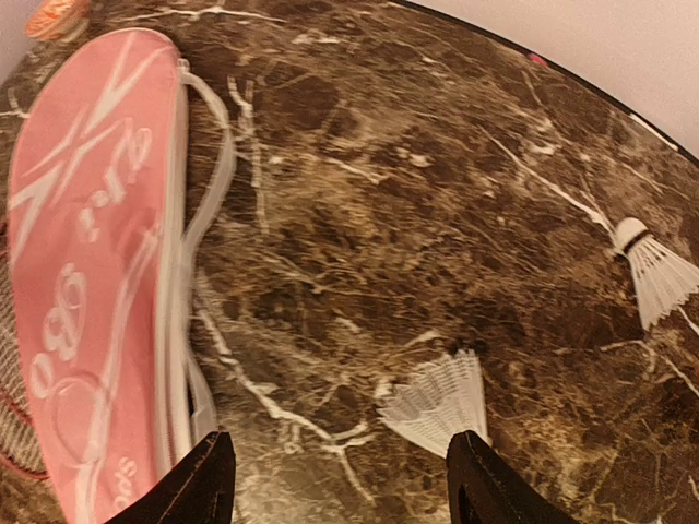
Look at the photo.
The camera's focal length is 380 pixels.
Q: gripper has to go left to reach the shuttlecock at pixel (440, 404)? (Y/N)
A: N
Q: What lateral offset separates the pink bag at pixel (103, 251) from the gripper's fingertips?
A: 18 cm to the left
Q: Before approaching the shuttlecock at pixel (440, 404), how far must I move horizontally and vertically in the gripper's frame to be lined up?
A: 6 cm to the right, 9 cm down
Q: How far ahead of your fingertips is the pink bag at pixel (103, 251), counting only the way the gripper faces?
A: 17 cm
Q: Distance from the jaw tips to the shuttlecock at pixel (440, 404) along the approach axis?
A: 10 cm
